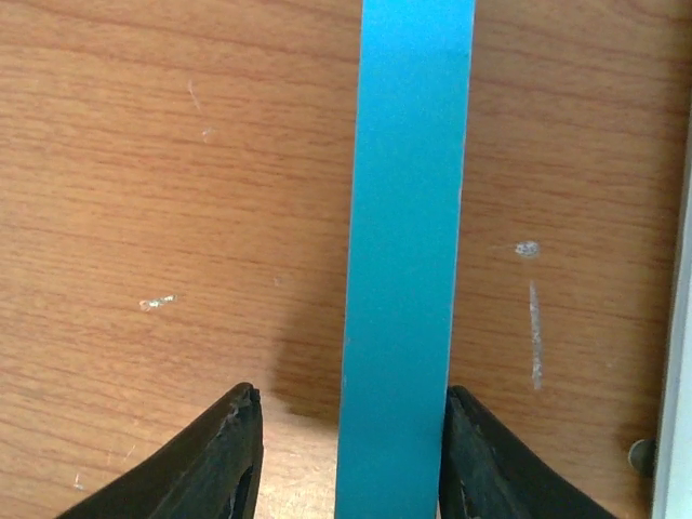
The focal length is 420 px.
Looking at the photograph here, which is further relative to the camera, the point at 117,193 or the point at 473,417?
the point at 117,193

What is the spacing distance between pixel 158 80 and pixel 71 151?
1.19 inches

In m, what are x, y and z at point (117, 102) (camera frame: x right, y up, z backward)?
(-0.058, 0.039, -0.106)

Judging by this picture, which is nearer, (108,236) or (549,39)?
(549,39)

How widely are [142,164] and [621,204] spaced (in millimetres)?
111

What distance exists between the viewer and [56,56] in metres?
0.108

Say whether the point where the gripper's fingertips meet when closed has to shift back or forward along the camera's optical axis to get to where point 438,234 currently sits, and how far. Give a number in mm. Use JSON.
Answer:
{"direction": "back", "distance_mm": 20}

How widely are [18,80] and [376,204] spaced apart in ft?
0.343

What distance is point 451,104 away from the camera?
74 mm

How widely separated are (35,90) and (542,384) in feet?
0.476

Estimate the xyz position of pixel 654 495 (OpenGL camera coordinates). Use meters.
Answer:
(0.065, -0.050, -0.089)

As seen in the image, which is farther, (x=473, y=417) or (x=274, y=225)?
(x=274, y=225)

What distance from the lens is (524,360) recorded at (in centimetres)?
9.3

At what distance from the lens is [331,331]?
0.329ft

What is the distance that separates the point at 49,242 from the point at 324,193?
0.076 m

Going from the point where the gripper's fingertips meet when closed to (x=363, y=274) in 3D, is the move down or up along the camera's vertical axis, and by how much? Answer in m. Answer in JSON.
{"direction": "up", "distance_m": 0.030}

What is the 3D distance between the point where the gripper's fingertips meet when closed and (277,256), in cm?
3.8

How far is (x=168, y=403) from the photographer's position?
10.9cm

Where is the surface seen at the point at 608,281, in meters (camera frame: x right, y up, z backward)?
(0.056, -0.005, -0.089)

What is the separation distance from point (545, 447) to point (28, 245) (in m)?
0.139

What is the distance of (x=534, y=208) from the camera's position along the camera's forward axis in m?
0.091

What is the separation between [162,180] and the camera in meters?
0.105

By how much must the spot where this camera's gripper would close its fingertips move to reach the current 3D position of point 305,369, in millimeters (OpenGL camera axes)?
(-11, 6, -6)

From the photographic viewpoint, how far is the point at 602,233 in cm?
8.9

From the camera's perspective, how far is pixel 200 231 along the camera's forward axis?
0.342 ft
